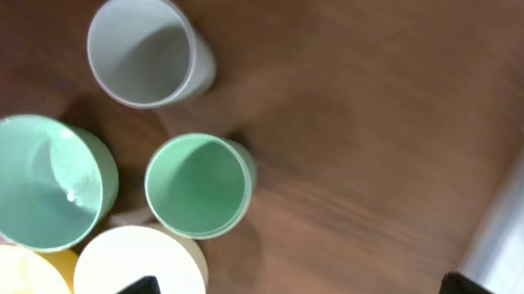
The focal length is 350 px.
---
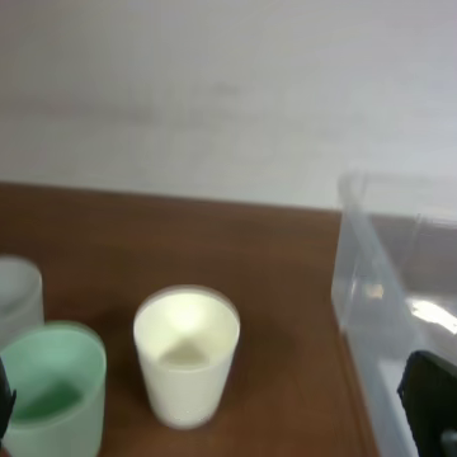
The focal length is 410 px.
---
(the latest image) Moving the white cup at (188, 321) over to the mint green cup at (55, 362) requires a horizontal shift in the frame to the left.
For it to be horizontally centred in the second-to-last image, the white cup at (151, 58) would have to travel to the right.
